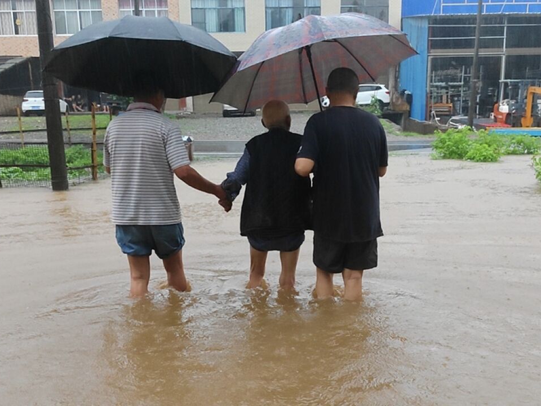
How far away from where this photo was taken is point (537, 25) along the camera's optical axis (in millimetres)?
26989

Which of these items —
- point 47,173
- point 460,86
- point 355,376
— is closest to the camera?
point 355,376

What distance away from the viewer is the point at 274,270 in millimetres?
5551

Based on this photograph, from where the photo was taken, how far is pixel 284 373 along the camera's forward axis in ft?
11.0

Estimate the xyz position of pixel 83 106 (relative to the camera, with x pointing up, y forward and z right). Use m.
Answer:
(5.10, 30.46, -9.89)

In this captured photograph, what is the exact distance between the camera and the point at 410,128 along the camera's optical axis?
25692 millimetres

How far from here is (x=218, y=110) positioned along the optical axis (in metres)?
30.6

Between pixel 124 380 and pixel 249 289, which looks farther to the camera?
pixel 249 289

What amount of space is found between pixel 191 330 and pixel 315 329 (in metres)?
0.87

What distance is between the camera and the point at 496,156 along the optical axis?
13139 mm

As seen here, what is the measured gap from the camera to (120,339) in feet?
12.8

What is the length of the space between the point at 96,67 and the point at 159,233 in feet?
4.25

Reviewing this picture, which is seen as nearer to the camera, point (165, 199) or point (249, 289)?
point (165, 199)

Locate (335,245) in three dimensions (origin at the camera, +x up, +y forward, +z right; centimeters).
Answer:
(-30, 408, 46)

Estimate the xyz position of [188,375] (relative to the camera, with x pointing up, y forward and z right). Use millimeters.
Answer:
(-1000, 3343, -476)

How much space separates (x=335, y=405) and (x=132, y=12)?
2843 cm

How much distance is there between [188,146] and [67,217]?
5655mm

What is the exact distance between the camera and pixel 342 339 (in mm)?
3785

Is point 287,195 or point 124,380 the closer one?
point 124,380

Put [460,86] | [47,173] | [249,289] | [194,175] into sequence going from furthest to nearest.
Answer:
[460,86] → [47,173] → [249,289] → [194,175]

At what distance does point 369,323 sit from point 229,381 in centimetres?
125

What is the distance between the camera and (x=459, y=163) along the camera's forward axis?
13.1 metres

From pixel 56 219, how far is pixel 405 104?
21956 mm
